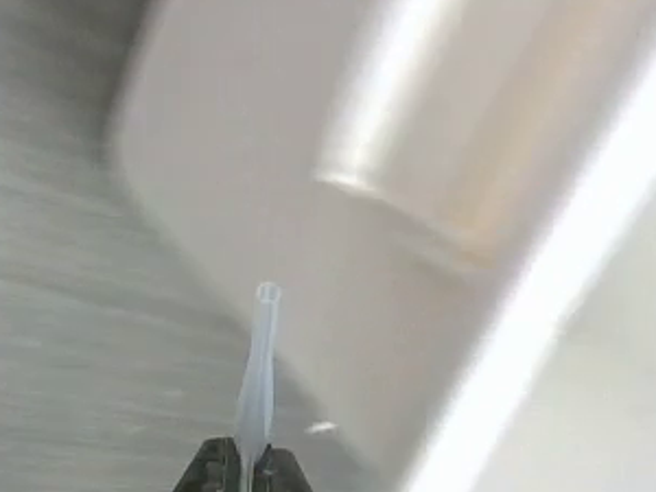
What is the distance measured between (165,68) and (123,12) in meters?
0.03

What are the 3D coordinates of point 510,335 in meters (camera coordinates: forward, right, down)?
(0.148, 0.031, 0.015)

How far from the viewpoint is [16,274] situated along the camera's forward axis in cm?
28.7

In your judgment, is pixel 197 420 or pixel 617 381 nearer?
pixel 197 420

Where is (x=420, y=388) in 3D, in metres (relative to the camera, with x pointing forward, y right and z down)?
(0.153, 0.016, 0.025)

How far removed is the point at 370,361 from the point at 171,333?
0.603ft

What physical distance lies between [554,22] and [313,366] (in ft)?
0.28

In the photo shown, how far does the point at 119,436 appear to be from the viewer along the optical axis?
35.2 centimetres

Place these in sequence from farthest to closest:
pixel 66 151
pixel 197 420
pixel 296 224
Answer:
pixel 197 420
pixel 66 151
pixel 296 224

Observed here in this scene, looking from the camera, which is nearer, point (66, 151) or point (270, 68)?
point (270, 68)

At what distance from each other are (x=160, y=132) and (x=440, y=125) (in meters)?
0.12

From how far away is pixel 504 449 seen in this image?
0.906ft

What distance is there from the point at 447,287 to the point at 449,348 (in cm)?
1.3

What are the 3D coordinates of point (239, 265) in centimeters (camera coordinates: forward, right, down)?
(22.1, -2.3, 0.5)

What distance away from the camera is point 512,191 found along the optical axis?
14.8 cm

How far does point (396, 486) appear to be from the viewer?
0.507 feet

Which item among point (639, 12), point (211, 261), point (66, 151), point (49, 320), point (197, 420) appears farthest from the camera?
point (197, 420)

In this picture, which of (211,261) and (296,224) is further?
(211,261)

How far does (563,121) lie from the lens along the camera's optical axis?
0.14 m

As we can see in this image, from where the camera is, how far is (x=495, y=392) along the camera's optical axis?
15.2 cm

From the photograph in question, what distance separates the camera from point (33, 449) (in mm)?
326

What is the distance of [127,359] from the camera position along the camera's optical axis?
0.34m

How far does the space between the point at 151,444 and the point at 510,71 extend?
263mm
